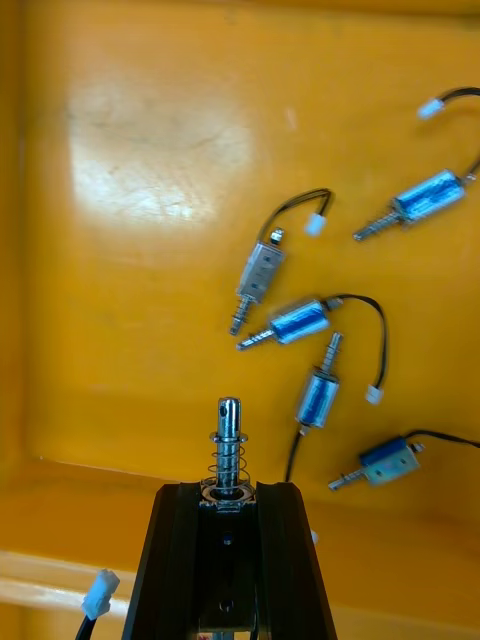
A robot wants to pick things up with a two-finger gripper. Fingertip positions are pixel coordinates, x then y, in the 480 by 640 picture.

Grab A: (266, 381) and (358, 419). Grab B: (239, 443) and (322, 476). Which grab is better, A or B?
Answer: A

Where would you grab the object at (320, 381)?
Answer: [[287, 373], [350, 394]]

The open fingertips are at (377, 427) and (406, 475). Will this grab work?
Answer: Yes

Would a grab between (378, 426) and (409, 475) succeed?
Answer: Yes

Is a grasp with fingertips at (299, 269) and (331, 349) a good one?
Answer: Yes

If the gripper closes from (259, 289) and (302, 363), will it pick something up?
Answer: No

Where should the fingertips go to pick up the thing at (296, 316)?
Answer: [[281, 295], [304, 345]]

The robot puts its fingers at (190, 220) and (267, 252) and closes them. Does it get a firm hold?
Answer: No

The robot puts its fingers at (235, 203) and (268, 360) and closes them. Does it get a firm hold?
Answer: No

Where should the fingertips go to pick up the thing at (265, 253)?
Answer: [[218, 285], [302, 273]]

